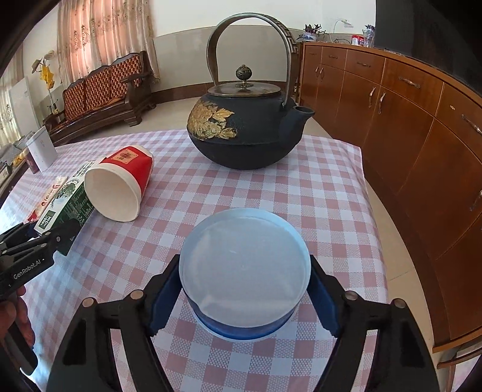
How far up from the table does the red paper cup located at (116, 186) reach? As it sits, the red paper cup located at (116, 186) is 6.4 cm tall.
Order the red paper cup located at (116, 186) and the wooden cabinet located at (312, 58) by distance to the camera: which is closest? For the red paper cup located at (116, 186) versus the wooden cabinet located at (312, 58), closer to the camera is the red paper cup.
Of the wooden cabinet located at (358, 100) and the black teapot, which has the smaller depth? Looking at the wooden cabinet located at (358, 100) and the black teapot, what sits nearer the lens is the black teapot.
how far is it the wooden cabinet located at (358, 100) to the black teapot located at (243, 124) The distance of the wooden cabinet located at (358, 100) from the black teapot located at (243, 124) is about 111.3 cm.
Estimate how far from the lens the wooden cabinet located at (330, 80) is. The z-distance from the camera to the wooden cabinet located at (330, 80) is 104.4 cm.
